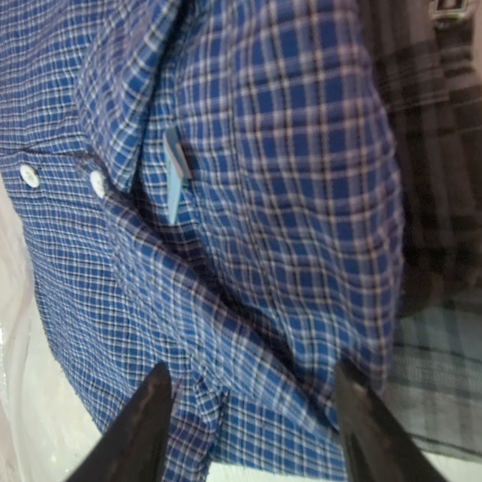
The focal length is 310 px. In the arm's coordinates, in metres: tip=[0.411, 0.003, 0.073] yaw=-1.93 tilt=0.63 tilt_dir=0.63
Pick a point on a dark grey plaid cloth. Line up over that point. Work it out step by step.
Dark grey plaid cloth: pixel (462, 212)
Spot straight below the gripper: (275, 359)
Error right in the image ≈ 0.049 m
Error up in the image ≈ 0.047 m
Image right, in the arm's axes = (cos(yaw), sin(yaw)) = (cos(-1.93), sin(-1.93)) = (-0.352, -0.936)
Image up, in the arm's axes = (-sin(yaw), cos(yaw)) = (0.936, -0.352)
Move = error right × image right + error up × image up = 0.049 × (-0.352, -0.936) + 0.047 × (0.936, -0.352) = (0.027, -0.062) m
Target = tip + move = (0.411, 0.003) + (0.027, -0.062) = (0.438, -0.059) m
Distance to move = √(0.027² + (-0.062)²) = 0.068 m
Lined up before the move (within 0.02 m)? 0.068 ≥ 0.02, so no
